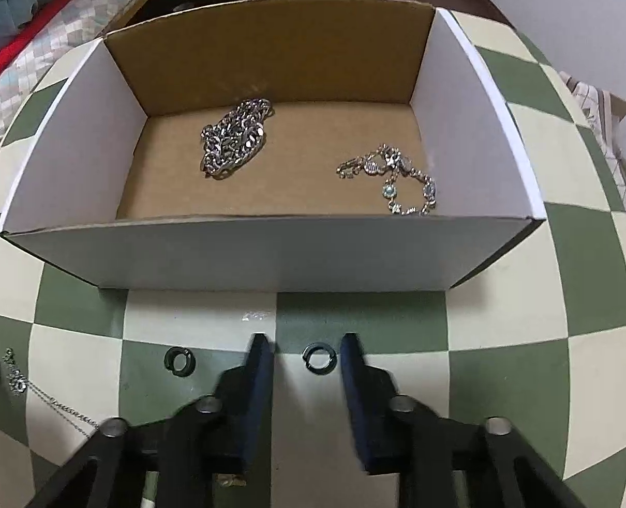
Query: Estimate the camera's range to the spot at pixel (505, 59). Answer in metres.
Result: 0.207 m
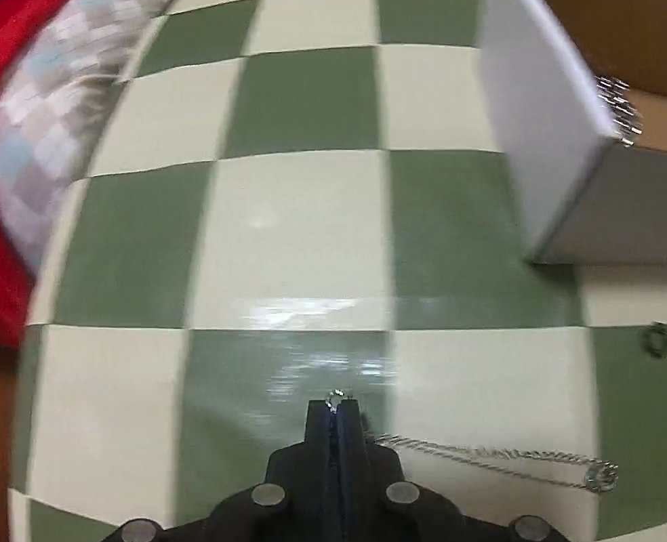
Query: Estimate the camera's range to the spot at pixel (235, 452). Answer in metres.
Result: 0.131 m
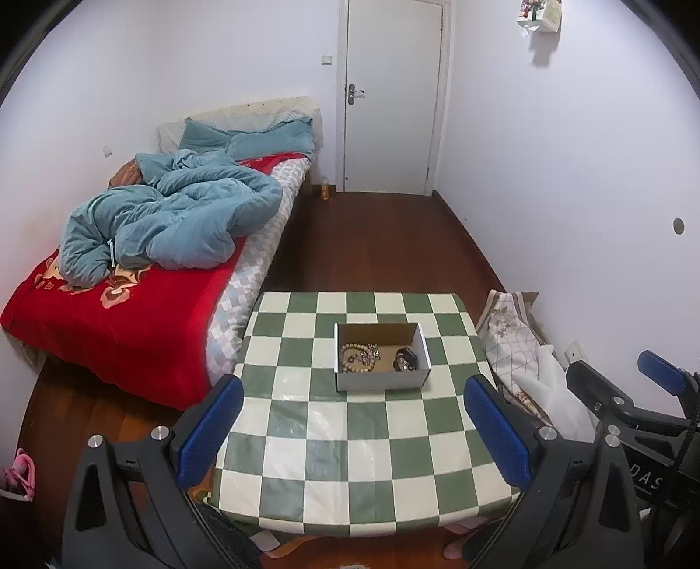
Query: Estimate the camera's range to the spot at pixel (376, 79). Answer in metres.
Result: 1.727 m
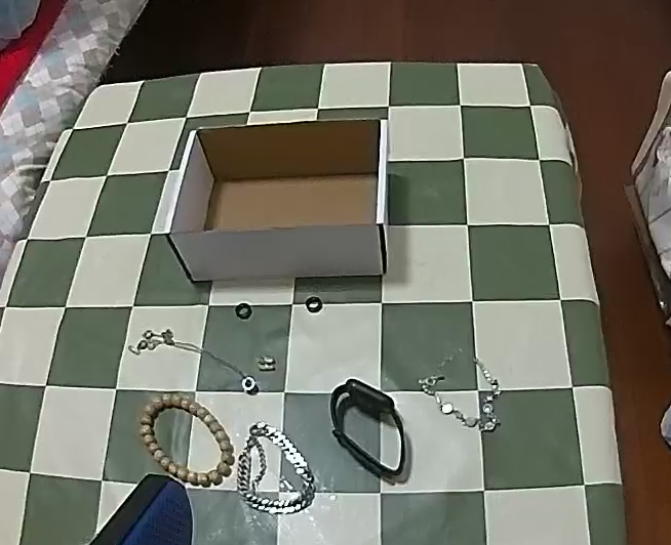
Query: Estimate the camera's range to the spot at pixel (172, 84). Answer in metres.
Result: 0.741 m
